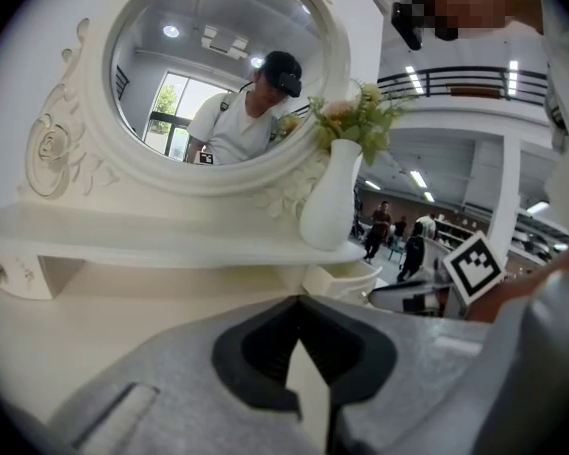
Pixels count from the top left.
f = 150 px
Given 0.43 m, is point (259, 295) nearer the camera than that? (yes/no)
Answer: Yes
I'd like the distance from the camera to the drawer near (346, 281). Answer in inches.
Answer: Estimated at 10.4 in.
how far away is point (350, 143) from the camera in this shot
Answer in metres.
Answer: Close to 0.245 m.
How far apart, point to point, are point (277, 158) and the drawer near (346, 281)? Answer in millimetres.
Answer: They're about 264 mm apart.
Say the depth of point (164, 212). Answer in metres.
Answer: 0.223 m, roughly.
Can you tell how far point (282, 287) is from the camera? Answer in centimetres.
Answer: The depth is 32.7 cm.
